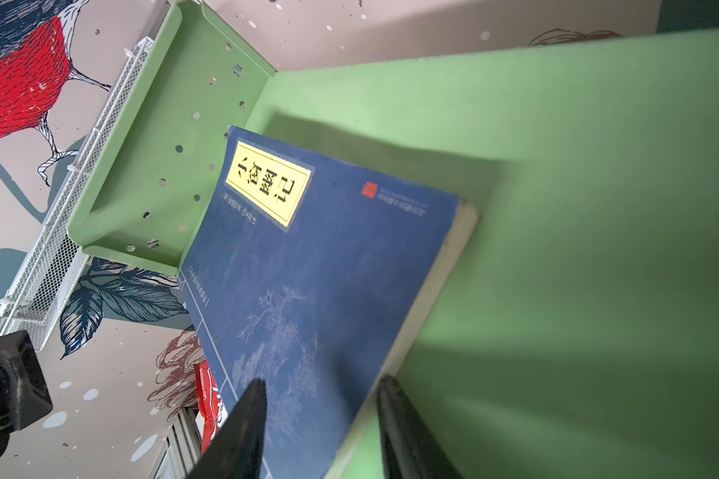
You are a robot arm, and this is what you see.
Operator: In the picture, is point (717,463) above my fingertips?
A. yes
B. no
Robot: B
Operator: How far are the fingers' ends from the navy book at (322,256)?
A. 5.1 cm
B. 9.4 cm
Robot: A
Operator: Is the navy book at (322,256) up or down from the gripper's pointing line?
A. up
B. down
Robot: A
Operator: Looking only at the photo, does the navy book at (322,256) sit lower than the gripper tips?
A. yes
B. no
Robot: B
